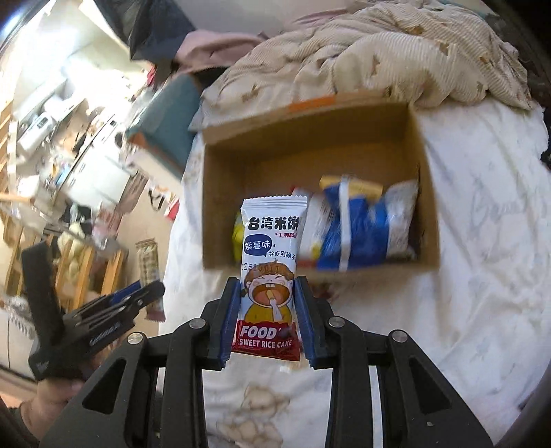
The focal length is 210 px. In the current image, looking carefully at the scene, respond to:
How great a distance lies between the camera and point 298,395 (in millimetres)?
209

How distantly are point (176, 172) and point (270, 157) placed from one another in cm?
41.8

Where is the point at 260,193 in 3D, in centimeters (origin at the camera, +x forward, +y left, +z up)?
(35.0, 1.0, 5.9)

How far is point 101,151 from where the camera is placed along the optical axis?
192.8 cm

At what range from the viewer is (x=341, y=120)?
22.5 cm

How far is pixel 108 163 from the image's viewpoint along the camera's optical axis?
6.664 ft

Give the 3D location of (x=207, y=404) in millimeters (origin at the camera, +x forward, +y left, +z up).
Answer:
(243, 94, -278)

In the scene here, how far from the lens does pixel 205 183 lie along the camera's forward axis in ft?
0.919

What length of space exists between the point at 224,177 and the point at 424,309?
336 mm

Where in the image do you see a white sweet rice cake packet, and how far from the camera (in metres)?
(270,255), 0.123 metres

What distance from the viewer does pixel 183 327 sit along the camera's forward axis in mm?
74

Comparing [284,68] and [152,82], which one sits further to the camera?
[152,82]

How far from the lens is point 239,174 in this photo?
0.350 m

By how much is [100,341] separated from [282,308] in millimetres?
139

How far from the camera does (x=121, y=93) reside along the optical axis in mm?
2051

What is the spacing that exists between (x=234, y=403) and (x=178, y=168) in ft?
2.058

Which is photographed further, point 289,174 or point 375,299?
point 289,174
